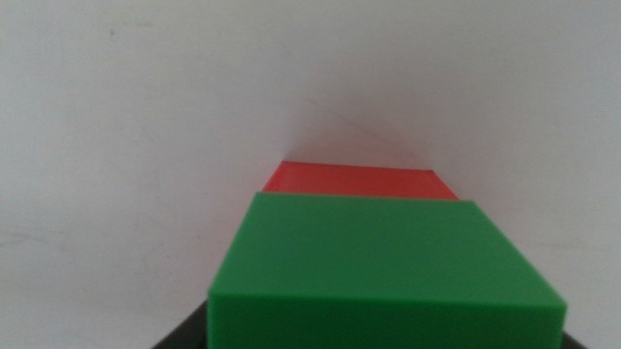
What is the depth value of the point at (546,154)? 0.164 m.
Along the viewing direction, how far away is the point at (370,56)? 0.161 m.
Find the distance between the point at (308,14) and the camera. 0.160 m.
Depth to the point at (442,67), please. 0.161 m.
How far is the point at (487,28) to the point at (562,63)? 0.025 m.
How far away from the viewer does the point at (487,28) sit? 0.158 m.
I'm wondering how far the point at (34,141) is from the point at (442,67). 0.132 m.
I need the actual distance from the point at (546,154) to the point at (308,14), not the on-screen one. 0.086 m.
